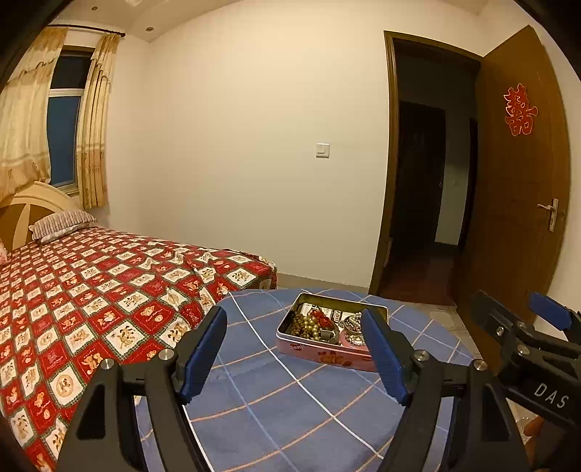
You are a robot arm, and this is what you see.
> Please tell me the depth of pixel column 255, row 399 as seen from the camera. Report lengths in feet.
0.9 feet
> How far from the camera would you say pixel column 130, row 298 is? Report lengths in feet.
1.5 feet
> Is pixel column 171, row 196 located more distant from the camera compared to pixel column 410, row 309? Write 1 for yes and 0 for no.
1
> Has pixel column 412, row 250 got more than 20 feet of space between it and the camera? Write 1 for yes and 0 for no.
0
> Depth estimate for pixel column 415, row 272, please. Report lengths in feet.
6.9 feet
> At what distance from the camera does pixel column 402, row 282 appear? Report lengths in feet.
6.2 feet
